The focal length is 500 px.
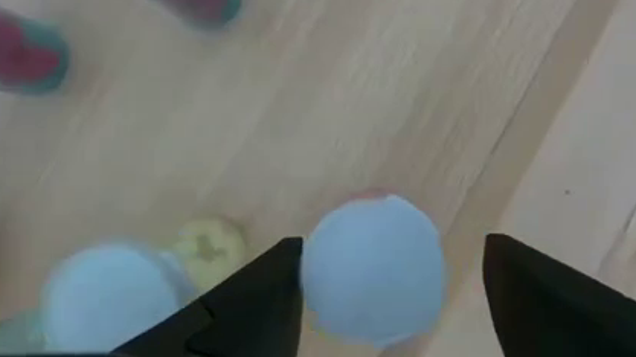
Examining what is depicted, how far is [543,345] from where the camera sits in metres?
0.078

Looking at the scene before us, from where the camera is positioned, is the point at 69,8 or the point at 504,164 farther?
the point at 504,164

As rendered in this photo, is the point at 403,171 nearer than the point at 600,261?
Yes

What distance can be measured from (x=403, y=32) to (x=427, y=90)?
1.9 centimetres

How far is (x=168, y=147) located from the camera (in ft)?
0.504

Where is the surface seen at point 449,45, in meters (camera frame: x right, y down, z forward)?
(0.039, -0.040, 0.145)

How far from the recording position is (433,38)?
14.6 centimetres

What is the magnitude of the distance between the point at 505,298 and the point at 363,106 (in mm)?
75

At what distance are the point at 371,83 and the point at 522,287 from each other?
3.21 inches

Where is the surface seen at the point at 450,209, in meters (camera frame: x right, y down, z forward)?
(0.040, 0.009, 0.148)

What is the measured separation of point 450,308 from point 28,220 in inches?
5.97

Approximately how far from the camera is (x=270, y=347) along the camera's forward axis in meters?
0.078

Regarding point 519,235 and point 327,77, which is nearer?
point 327,77

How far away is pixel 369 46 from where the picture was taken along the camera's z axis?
0.147 metres

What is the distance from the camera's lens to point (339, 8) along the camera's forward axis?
14.8cm

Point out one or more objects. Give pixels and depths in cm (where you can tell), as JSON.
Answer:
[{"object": "upright white-capped bottle", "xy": [374, 272]}, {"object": "shelf", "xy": [311, 92], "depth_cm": 14.9}]

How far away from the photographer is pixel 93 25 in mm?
154

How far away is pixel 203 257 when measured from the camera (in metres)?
0.154
